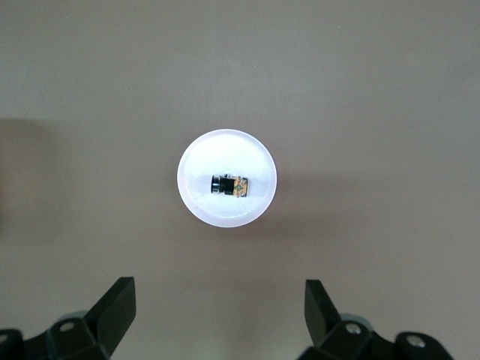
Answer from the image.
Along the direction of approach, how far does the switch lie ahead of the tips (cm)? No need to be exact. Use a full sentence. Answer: Along the tool axis, the switch sits beyond the tool tip by 37 cm.
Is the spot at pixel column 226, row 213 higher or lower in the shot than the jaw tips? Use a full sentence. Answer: In the shot, the spot at pixel column 226, row 213 appears higher than the jaw tips.
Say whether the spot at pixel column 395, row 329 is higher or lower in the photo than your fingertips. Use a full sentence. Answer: The spot at pixel column 395, row 329 is lower in the photo.
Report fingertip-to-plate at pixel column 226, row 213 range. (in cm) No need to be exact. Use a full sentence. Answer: The separation between the fingertips and the plate measures 40 cm.
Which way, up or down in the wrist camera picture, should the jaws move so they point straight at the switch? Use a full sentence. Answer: To face the switch head-on, the arm should shift in its camera frame up.
